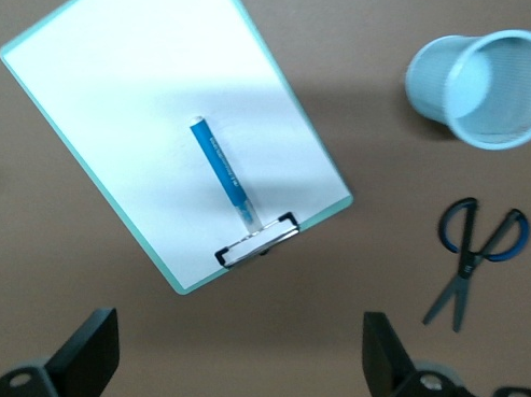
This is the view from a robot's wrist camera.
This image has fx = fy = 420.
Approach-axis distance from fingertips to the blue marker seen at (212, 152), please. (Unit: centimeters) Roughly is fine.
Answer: 25 cm.
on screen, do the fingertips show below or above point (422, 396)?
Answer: Above.
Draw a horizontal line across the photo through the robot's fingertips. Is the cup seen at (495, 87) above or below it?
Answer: Above.
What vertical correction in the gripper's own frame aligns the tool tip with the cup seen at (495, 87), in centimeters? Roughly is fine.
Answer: Up: 11 cm.
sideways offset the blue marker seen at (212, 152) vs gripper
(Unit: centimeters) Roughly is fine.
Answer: Left: 4 cm.
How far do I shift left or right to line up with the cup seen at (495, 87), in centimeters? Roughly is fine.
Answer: Right: 22 cm.
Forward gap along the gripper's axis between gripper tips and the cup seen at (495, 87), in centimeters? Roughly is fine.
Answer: 24 cm.
